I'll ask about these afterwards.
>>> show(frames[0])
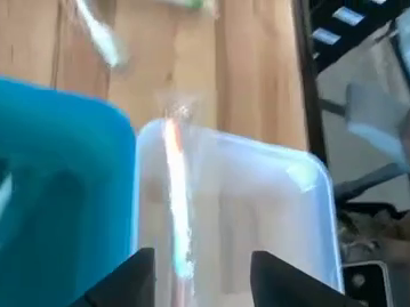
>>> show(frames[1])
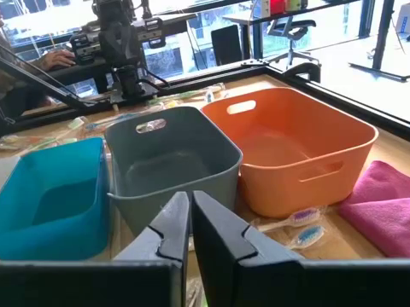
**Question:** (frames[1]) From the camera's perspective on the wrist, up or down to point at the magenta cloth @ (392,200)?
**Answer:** Down

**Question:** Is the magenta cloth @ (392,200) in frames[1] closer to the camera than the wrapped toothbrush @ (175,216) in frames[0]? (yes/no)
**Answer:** No

